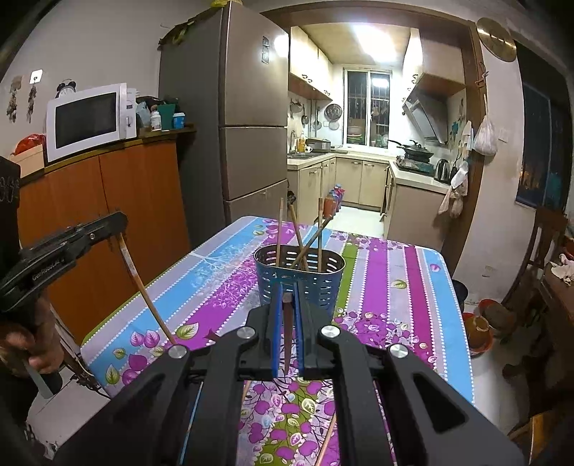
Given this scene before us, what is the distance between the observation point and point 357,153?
309.3 cm

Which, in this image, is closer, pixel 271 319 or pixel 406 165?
pixel 271 319

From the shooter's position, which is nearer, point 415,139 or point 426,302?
point 426,302

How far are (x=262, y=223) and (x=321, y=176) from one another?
70.69 inches

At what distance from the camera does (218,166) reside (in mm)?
963

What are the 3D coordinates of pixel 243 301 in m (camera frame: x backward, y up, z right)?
(-0.472, -0.144, -0.101)

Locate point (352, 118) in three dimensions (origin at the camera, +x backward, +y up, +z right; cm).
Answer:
(-316.4, 196.9, 105.8)

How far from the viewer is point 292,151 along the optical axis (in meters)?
2.794

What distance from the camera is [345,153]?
3.051m

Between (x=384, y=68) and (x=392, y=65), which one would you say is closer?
(x=392, y=65)

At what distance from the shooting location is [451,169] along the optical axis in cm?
146.2

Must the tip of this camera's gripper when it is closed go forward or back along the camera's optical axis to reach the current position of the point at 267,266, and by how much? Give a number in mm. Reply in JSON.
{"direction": "forward", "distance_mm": 225}

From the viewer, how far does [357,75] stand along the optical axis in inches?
108.46

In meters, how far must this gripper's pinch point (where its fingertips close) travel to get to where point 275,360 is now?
0.063

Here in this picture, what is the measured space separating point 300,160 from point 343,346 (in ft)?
7.358

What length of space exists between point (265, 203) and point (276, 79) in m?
0.762

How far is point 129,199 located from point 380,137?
3.577m

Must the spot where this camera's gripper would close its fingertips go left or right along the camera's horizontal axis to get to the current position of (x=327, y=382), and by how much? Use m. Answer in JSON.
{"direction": "right", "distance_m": 0.062}

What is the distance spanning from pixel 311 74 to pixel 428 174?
67.06 inches

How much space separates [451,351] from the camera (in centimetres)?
30.7

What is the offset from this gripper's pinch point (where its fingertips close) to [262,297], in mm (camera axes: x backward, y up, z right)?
(-273, -78, -50)

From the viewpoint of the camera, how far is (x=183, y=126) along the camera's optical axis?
2.923ft

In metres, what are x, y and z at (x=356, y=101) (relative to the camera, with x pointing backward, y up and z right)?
(-2.999, 2.221, 1.119)

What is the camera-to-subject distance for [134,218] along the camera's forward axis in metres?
0.795

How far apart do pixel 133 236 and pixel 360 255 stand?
920 millimetres

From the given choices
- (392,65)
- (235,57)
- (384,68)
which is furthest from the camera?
(384,68)

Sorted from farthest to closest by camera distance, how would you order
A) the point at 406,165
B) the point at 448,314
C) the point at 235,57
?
the point at 406,165, the point at 235,57, the point at 448,314
